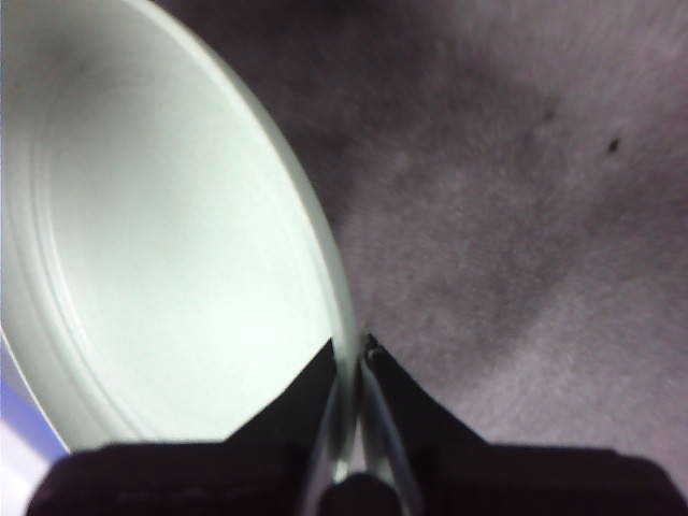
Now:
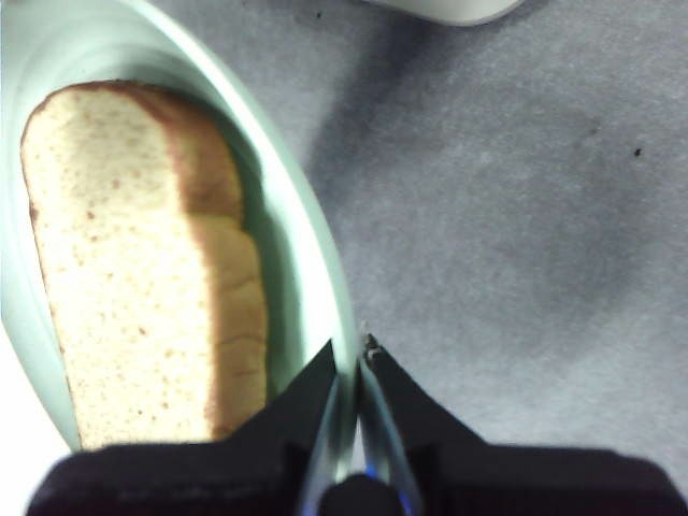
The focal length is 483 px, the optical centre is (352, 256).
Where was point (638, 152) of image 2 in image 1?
[614, 145]
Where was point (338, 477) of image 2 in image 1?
moved
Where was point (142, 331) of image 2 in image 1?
out of view
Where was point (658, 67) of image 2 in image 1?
[643, 10]
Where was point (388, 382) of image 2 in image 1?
on the gripper
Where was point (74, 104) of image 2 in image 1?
out of view
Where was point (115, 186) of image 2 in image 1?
out of view
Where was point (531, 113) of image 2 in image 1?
[462, 91]
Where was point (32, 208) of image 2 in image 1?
out of view
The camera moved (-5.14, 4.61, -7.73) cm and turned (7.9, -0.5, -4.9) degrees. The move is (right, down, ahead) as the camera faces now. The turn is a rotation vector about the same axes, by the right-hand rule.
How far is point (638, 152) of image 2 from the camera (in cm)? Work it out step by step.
Same point in image 1: (614, 145)
Lens distortion: small
Without the rotation = (614, 145) rotated by (-7.9, 0.5, 4.9) degrees = (620, 235)
Parallax in y = 235 - 152 = 83 px
Pixels from centre = 235 - 256 = -21 px
Depth = (focal length * move down - pixels from centre * move ahead) / parallax = (483 * 4.61 - (-21) * (-7.73)) / 83 = (2226.63 - 162.33) / 83 = 2064.3 / 83 = 24.9 cm
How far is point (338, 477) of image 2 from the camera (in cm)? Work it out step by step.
Same point in image 1: it moved, so can't triangulate
Depth ~ 11.4 cm
